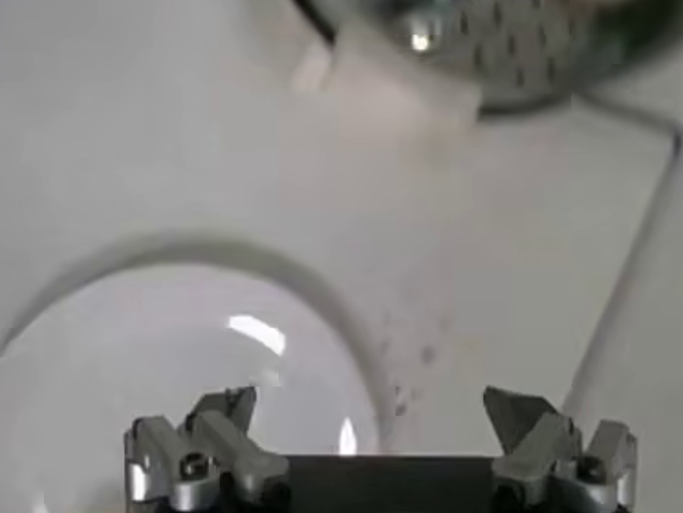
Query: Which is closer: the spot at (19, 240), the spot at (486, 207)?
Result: The spot at (19, 240).
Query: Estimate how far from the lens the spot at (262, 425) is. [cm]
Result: 49.8 centimeters.
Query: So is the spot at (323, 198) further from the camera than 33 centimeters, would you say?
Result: Yep.
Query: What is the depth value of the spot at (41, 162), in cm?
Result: 45.7 centimeters.
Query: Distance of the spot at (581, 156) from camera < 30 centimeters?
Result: Nope.
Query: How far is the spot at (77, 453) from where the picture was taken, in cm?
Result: 46.3 centimeters.
